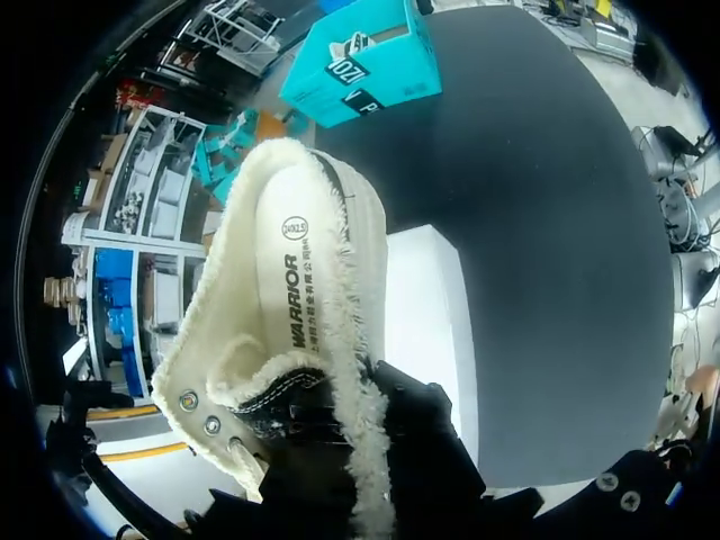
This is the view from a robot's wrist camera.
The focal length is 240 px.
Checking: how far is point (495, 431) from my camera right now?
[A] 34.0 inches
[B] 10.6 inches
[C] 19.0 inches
[B]
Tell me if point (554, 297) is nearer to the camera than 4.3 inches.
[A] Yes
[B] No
[B]
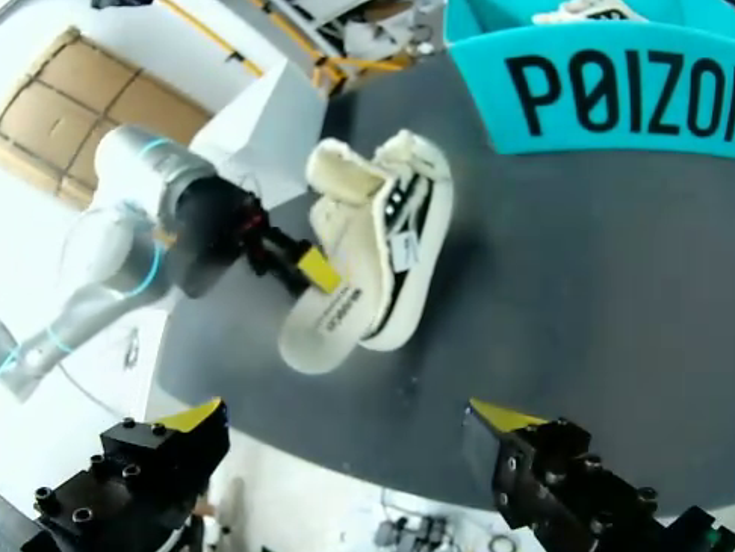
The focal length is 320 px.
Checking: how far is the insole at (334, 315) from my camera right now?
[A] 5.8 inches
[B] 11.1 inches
[B]
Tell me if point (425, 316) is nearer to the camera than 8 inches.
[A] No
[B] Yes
[A]
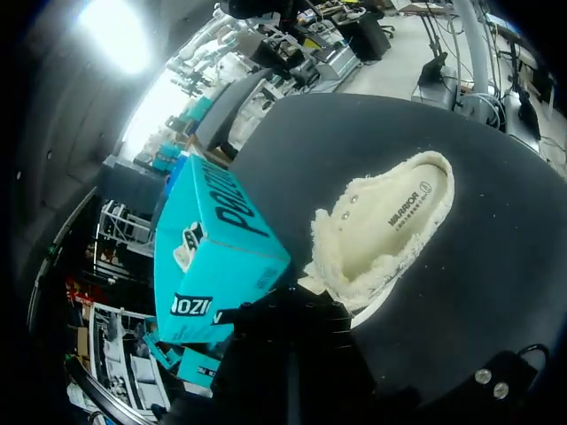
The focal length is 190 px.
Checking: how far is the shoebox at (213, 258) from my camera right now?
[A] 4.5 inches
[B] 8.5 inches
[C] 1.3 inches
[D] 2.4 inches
[B]
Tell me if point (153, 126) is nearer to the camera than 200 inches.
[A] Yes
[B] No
[A]
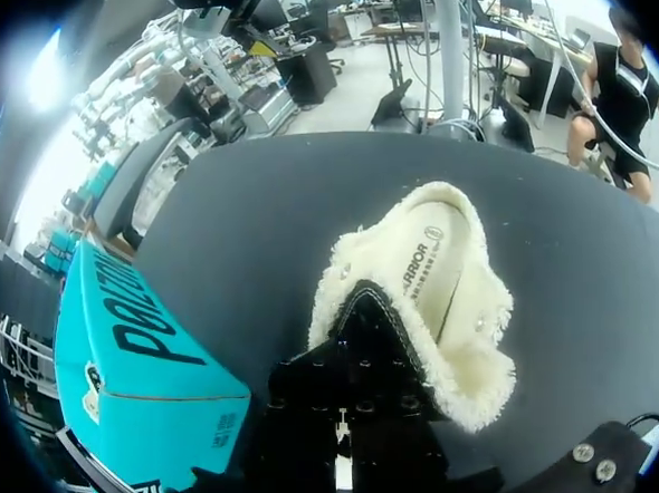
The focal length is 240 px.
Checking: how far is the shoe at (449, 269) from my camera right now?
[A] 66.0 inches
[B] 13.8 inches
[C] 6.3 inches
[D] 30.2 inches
[C]
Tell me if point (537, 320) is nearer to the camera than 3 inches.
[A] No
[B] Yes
[A]
